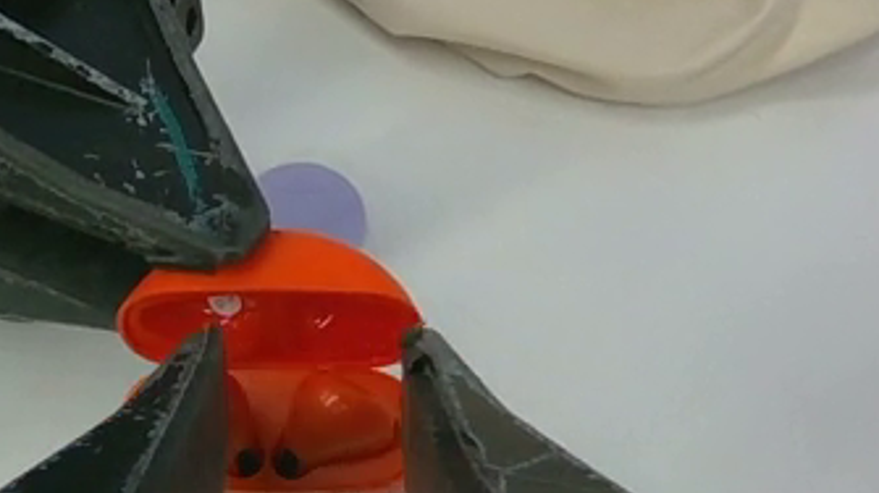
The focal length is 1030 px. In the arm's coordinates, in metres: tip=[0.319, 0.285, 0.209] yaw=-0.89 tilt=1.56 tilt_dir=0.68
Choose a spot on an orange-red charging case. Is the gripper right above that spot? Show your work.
Orange-red charging case: pixel (313, 318)
Where the gripper would land: (311, 383)
Offset right in the image ~ 0.000 m
Offset up in the image ~ 0.009 m
Image right, in the arm's axes = (cos(yaw), sin(yaw)) = (cos(-0.89), sin(-0.89)) = (0.629, -0.777)
Image up, in the arm's axes = (-sin(yaw), cos(yaw)) = (0.777, 0.629)
Move = offset right * image right + offset up * image up = 0.000 * (0.629, -0.777) + 0.009 * (0.777, 0.629) = (0.007, 0.006) m
Target = tip + move = (0.319, 0.285) + (0.007, 0.006) = (0.326, 0.291) m
Length of the move = sqrt(0.007**2 + 0.006**2) = 0.009 m
Lined up (within 0.02 m)? 0.009 < 0.02, so yes
